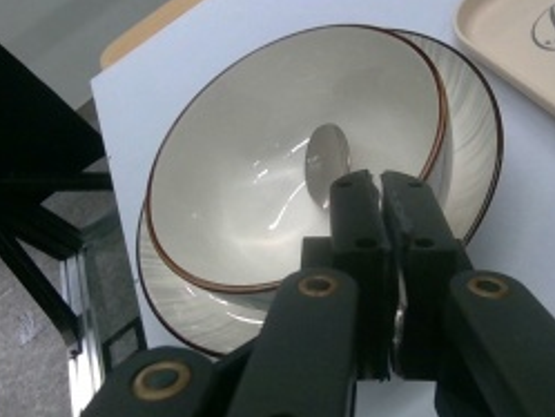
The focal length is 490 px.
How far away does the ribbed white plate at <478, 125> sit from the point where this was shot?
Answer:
19.5cm
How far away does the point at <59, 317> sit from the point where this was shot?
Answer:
136.5cm
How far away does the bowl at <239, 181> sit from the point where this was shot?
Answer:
21.8cm
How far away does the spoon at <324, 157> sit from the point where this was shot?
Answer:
20.5cm
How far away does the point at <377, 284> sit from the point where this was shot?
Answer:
8.7cm
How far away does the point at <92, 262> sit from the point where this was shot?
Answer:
155.3cm
